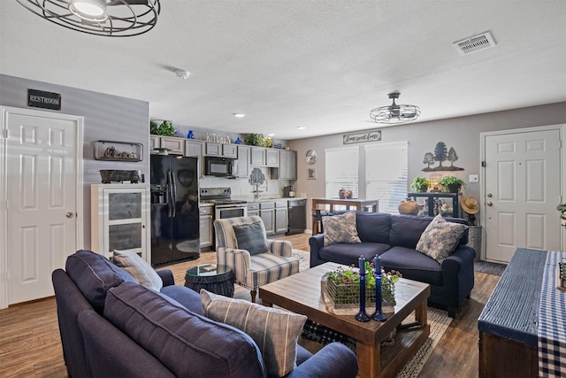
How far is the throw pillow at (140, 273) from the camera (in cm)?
202.1
